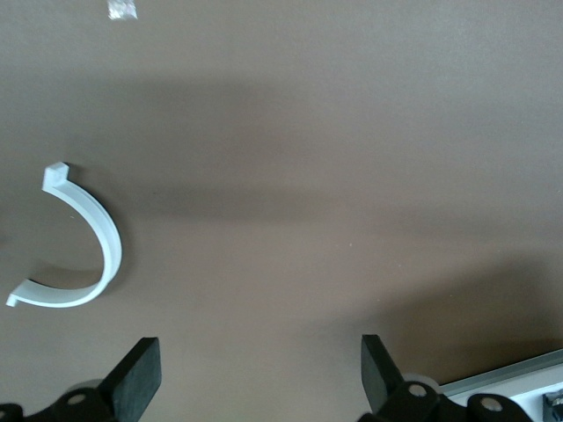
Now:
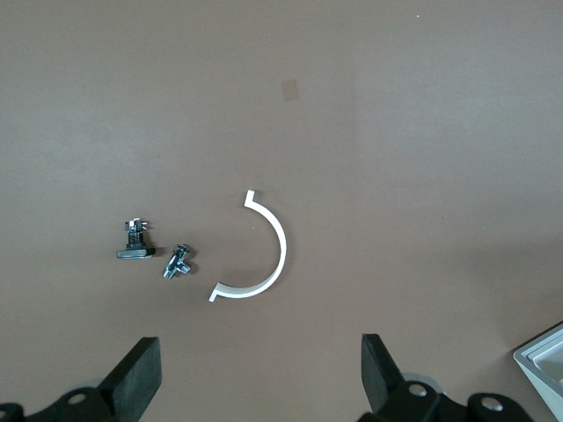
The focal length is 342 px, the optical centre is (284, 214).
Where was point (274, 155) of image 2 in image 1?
[95, 112]
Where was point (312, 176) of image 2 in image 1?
[159, 156]
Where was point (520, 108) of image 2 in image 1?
[500, 105]
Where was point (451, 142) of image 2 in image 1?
[381, 140]
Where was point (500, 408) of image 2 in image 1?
on the gripper
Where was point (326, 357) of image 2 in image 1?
[177, 375]
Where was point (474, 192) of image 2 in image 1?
[398, 218]
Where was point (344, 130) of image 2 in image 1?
[212, 90]
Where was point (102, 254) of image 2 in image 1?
out of view
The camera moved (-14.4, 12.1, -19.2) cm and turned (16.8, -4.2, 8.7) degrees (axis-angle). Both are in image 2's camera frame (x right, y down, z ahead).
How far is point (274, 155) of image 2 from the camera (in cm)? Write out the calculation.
In image 1: (95, 112)
Lens distortion: small
Corrected for the turn = (95, 112) rotated by (-16.8, 4.2, -8.7) degrees = (127, 242)
Shift in x = 127 − 274 = -147 px
Pixels from centre = 127 − 284 = -157 px
Depth = (focal length × move right − pixels from centre × move ahead) / shift = (342 × (-14.4) − (-157) × (-19.2)) / (-147) = (-4924.8 − 3014.4) / (-147) = -7939.2 / (-147) = 54.0 cm
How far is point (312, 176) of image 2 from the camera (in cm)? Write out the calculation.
In image 1: (159, 156)
Lens distortion: small
Corrected for the turn = (159, 156) rotated by (-16.8, 4.2, -8.7) degrees = (187, 274)
Shift in x = 187 − 312 = -125 px
Pixels from centre = 187 − 284 = -97 px
Depth = (focal length × move right − pixels from centre × move ahead) / shift = (342 × (-14.4) − (-97) × (-19.2)) / (-125) = (-4924.8 − 1862.4) / (-125) = -6787.2 / (-125) = 54.3 cm
